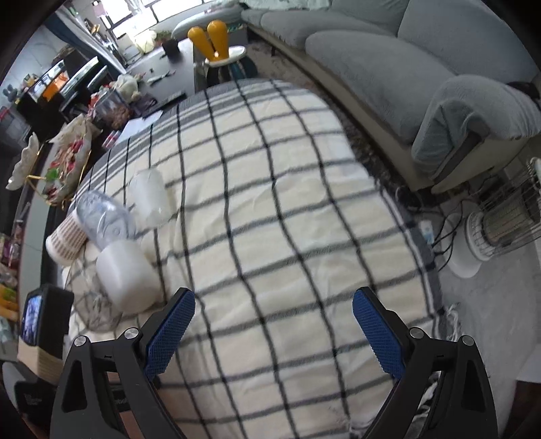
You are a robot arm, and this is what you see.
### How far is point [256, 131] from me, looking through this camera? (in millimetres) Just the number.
272

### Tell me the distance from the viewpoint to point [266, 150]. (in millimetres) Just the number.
258

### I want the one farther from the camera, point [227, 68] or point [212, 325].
point [227, 68]

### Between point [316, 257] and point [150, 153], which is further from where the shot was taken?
point [150, 153]

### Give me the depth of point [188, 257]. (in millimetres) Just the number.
227

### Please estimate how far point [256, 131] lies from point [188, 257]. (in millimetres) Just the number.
194

